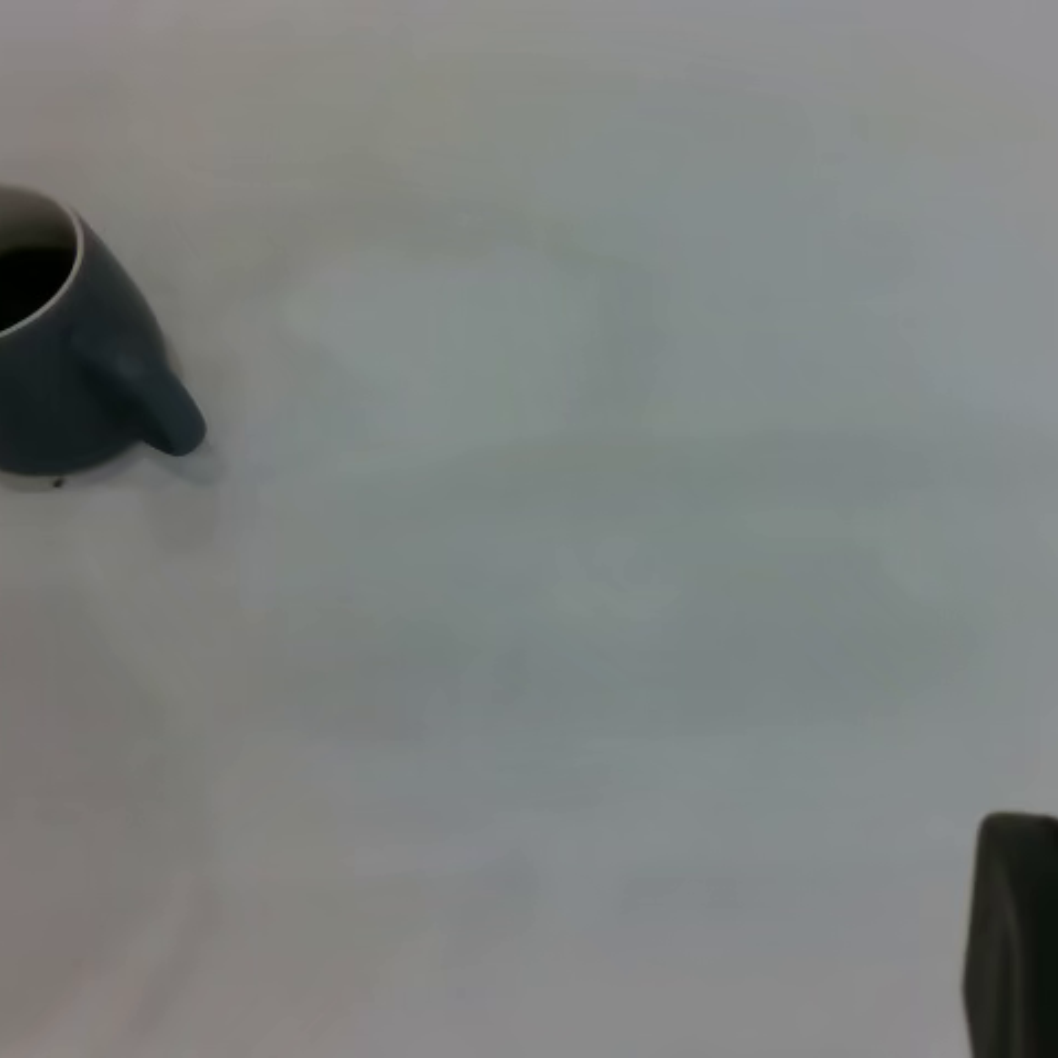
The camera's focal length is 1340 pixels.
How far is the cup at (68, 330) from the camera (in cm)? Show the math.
Physical size ≈ 10.7 cm
Opposite edges: (68, 210), (68, 472)
Size in pixels = 472 − 210 = 262 px
Depth = focal length × physical size / size in pixels = 1340 × 10.7 / 262 = 54.7 cm
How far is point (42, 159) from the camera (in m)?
0.633
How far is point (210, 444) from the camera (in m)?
0.557
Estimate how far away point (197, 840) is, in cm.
47.6
